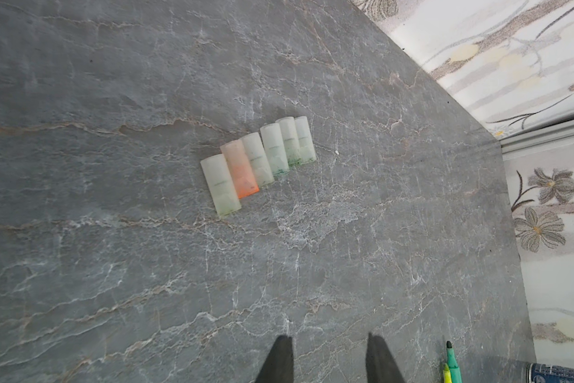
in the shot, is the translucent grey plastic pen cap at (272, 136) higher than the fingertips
yes
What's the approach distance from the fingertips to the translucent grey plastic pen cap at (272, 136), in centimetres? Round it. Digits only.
16
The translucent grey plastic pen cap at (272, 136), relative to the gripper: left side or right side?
left
